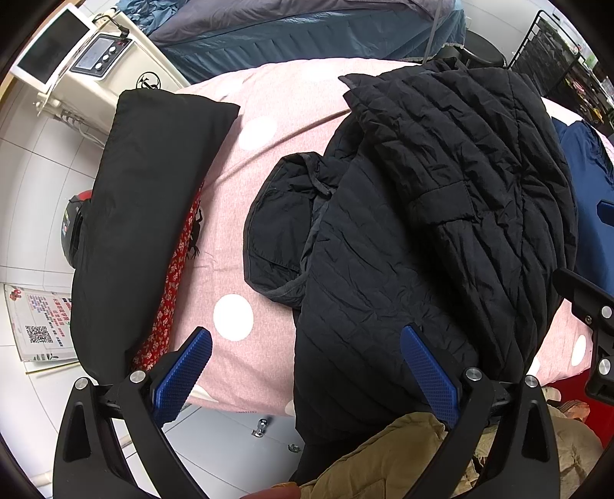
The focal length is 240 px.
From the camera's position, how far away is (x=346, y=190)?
0.239 metres

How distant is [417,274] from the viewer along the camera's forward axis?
209 millimetres

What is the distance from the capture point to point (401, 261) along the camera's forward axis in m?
0.217

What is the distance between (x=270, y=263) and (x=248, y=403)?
0.559 ft

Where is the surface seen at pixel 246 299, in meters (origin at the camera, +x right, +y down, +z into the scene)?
(-0.067, 0.047, 0.247)

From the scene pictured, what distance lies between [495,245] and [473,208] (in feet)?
0.111

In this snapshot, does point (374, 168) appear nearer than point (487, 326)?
No

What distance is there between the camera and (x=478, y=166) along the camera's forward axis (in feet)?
0.447

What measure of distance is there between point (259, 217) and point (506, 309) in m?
0.256

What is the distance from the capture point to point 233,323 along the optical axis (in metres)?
0.245

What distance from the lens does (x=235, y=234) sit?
28.2cm

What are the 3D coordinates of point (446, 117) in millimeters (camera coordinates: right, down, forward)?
(114, -114, 144)

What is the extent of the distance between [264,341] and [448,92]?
29.5 cm

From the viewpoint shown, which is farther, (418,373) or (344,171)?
(344,171)

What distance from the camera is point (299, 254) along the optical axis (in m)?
0.243

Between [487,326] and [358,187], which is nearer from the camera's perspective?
[487,326]

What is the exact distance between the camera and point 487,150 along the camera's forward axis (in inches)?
4.99

